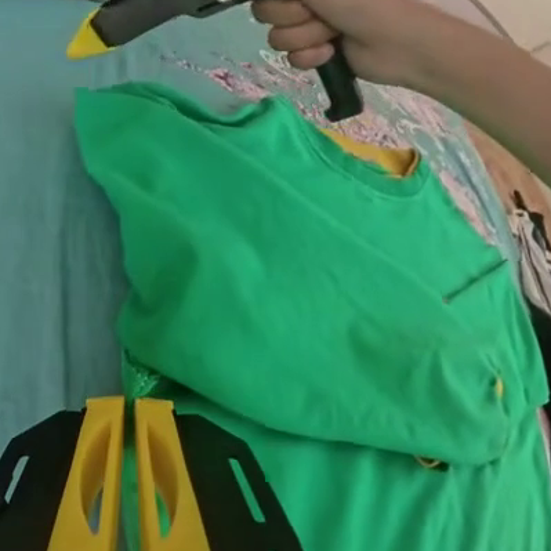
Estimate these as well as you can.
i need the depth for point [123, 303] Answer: 0.20 metres
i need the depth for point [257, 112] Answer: 0.35 metres
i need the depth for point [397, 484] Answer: 0.25 metres
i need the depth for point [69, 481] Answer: 0.07 metres
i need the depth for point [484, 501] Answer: 0.30 metres
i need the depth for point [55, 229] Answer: 0.20 metres
